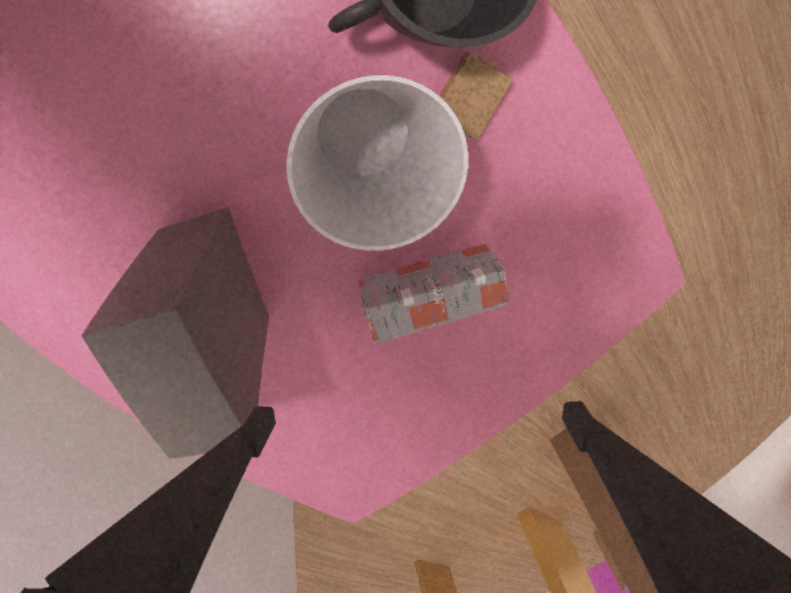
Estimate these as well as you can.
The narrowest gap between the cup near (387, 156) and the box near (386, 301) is 0.081 metres.
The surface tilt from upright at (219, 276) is 0 deg.
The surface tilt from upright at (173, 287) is 0 deg.
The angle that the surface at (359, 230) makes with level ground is 84 deg.
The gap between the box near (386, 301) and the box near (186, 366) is 0.086 metres.
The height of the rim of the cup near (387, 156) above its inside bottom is 0.104 metres.
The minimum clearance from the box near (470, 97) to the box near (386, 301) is 0.097 metres.
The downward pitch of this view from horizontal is 57 deg.
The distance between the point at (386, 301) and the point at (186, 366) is 0.163 metres.
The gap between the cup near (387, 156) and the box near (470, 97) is 0.016 metres.
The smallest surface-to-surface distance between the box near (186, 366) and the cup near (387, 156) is 0.072 metres.
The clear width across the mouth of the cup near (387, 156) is 0.089 metres.
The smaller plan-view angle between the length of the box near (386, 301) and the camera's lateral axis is 13 deg.
